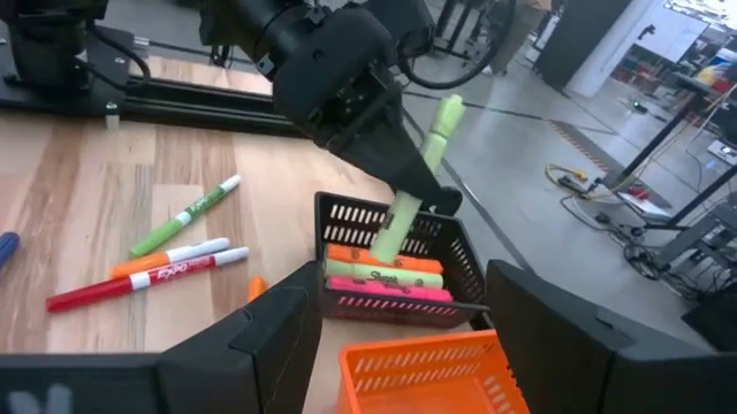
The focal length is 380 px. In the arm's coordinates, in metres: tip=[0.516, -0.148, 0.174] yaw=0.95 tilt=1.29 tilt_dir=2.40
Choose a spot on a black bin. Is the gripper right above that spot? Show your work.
Black bin: at (396, 276)
Going straight down, the gripper lands: below the picture
Offset right in the picture ≈ 0.081 m
Offset up in the picture ≈ 0.158 m
Picture right, in the arm's axes = (cos(yaw), sin(yaw)) = (cos(0.95), sin(0.95)) = (0.582, 0.813)
Picture up, in the arm's axes = (-sin(yaw), cos(yaw)) = (-0.813, 0.582)
Move = offset right × picture right + offset up × picture up = 0.081 × (0.582, 0.813) + 0.158 × (-0.813, 0.582) = (-0.081, 0.158) m
Goal = tip + move = (0.516, -0.148) + (-0.081, 0.158) = (0.435, 0.010) m
Length of the move = √((-0.081)² + 0.158²) = 0.178 m
Lined up (within 0.02 m)? 0.178 ≥ 0.02, so no
